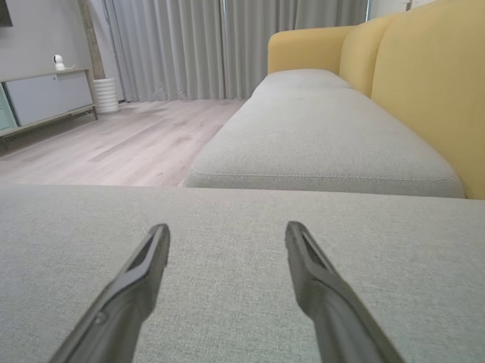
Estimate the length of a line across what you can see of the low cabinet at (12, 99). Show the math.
True size: about 35.0 cm
Edges: (7, 80), (22, 130)
Apparent size = sqrt((22 - 7)^2 + (130 - 80)^2) = 52 px
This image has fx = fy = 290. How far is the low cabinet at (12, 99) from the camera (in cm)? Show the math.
Distance = focal length * true size / apparent size = 290 * 35.0 / 52 = 195.2 cm
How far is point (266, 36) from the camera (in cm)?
321.7
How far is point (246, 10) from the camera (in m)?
3.138
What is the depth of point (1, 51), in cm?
222.6
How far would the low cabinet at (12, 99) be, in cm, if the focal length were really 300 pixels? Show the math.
Distance = focal length * true size / apparent size = 300 * 35.0 / 52 = 201.9 cm
